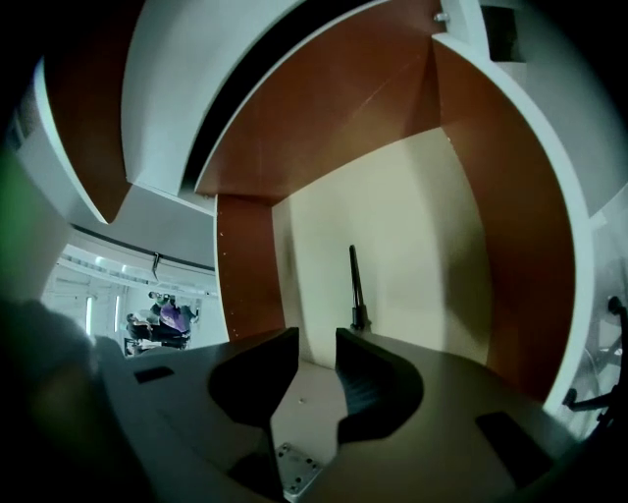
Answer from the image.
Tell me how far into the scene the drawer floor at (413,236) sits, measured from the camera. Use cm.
10.7 cm
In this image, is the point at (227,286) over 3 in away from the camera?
yes
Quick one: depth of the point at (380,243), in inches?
5.0 in
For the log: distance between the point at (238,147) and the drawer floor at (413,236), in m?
0.172 m
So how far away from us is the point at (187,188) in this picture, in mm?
144 mm
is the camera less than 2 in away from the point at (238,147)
no
